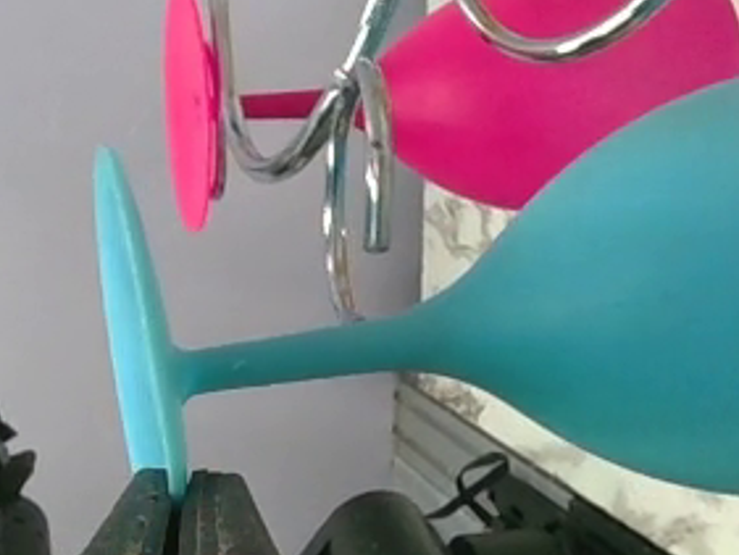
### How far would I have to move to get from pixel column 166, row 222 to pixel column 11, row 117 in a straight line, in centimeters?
13.6cm.

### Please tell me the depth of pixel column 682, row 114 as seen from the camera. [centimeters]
18.6cm.

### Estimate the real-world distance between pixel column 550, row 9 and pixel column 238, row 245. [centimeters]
49.7cm.

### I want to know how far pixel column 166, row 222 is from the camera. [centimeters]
77.7cm.

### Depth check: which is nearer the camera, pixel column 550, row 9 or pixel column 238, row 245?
Pixel column 550, row 9.

